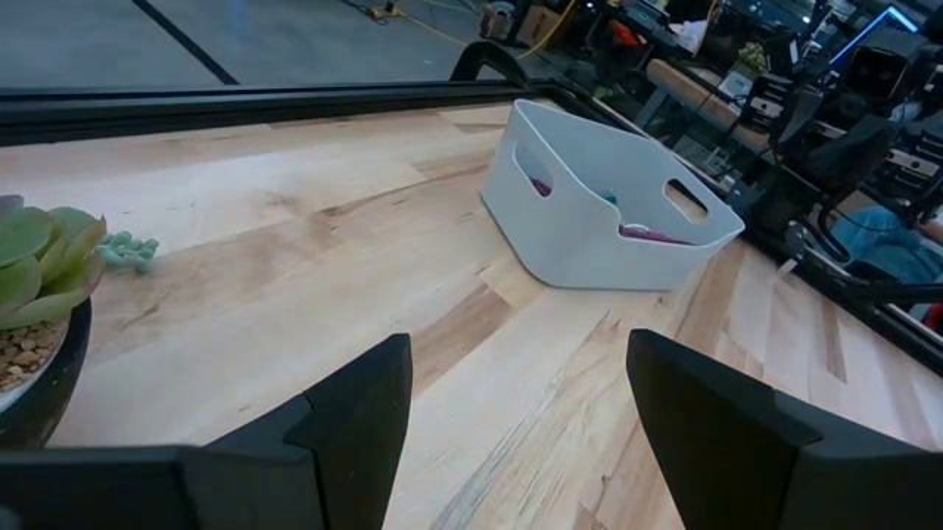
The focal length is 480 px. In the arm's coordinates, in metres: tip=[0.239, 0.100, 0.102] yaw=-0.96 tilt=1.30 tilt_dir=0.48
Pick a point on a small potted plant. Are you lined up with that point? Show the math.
Small potted plant: at (50, 259)
Going straight down, the gripper lands: below the picture
Gap right in the picture ≈ -0.119 m
Gap up in the picture ≈ 0.032 m
Picture right, in the arm's axes = (cos(yaw), sin(yaw)) = (cos(-0.96), sin(-0.96)) = (0.574, -0.819)
Picture up, in the arm's axes = (-sin(yaw), cos(yaw)) = (0.819, 0.574)
Move = gap right × picture right + gap up × picture up = -0.119 × (0.574, -0.819) + 0.032 × (0.819, 0.574) = (-0.042, 0.116) m
Goal = tip + move = (0.239, 0.100) + (-0.042, 0.116) = (0.197, 0.216) m
Length of the move = √((-0.042)² + 0.116²) = 0.123 m
Lined up (within 0.02 m)? 0.123 ≥ 0.02, so no
